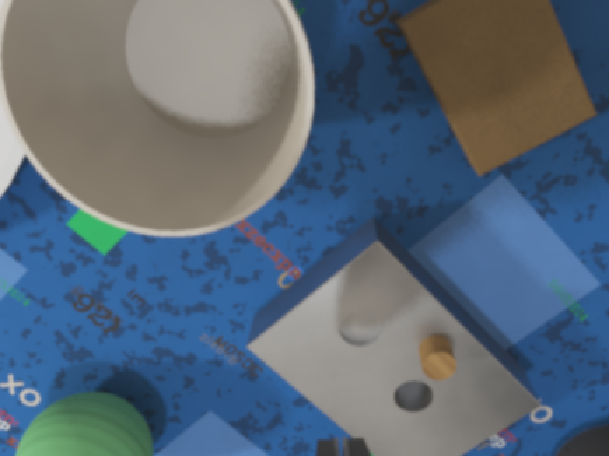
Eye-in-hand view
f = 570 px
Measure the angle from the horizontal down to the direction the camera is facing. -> 66 deg
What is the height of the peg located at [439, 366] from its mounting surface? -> 1 cm
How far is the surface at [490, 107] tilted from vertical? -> 90 deg
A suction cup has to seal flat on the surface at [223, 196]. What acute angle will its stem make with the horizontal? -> 5 deg
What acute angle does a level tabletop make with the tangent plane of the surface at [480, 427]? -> 0 deg
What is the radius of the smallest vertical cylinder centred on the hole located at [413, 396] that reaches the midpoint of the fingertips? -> 4 cm
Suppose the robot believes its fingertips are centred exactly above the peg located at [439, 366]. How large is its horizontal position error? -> 4 cm
